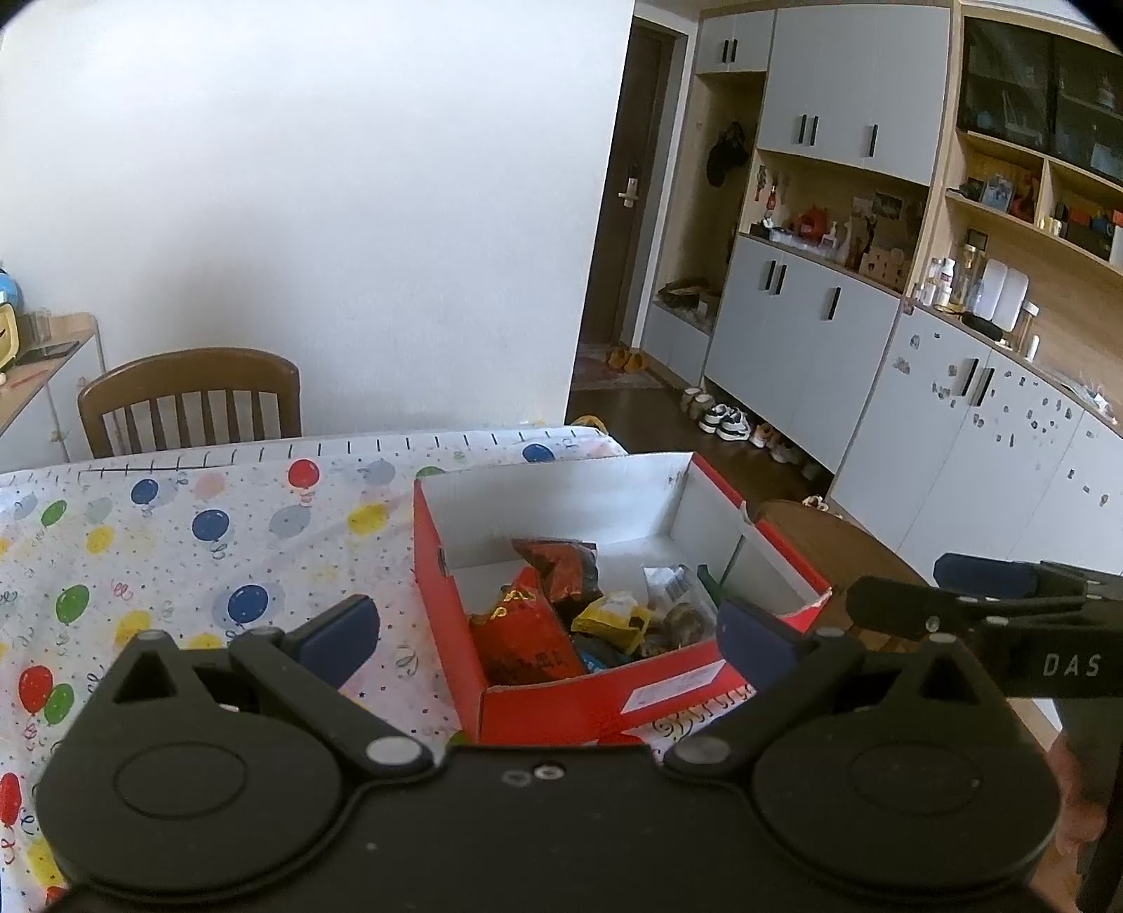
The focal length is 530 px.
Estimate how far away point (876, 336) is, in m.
1.635
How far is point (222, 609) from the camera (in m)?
0.377
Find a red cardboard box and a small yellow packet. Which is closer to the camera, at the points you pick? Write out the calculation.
Red cardboard box: pixel (649, 508), depth ~ 52.4 cm
Small yellow packet: pixel (618, 619), depth ~ 36.9 cm
Depths: 36.9 < 52.4
Closer to the camera: small yellow packet
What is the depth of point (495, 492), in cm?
44.2
